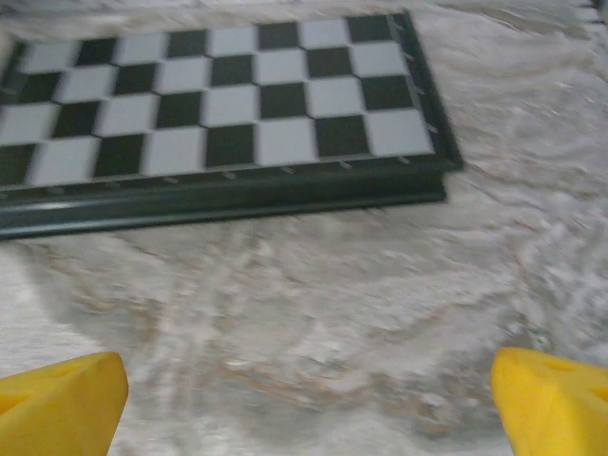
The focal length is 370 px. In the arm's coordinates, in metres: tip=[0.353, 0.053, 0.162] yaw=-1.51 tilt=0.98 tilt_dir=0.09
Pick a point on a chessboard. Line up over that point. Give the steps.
Chessboard: pixel (134, 130)
Spot straight below the gripper: (320, 414)
Error right in the image ≈ -0.129 m
Error up in the image ≈ 0.185 m
Image right, in the arm's axes = (cos(yaw), sin(yaw)) = (cos(-1.51), sin(-1.51)) = (0.061, -0.998)
Image up, in the arm's axes = (-sin(yaw), cos(yaw)) = (0.998, 0.061)
Move = error right × image right + error up × image up = -0.129 × (0.061, -0.998) + 0.185 × (0.998, 0.061) = (0.177, 0.140) m
New position = tip + move = (0.353, 0.053) + (0.177, 0.140) = (0.530, 0.193) m
Distance to move = √(0.177² + 0.140²) = 0.226 m
Lined up before moving (within 0.02 m)? 0.226 ≥ 0.02, so no
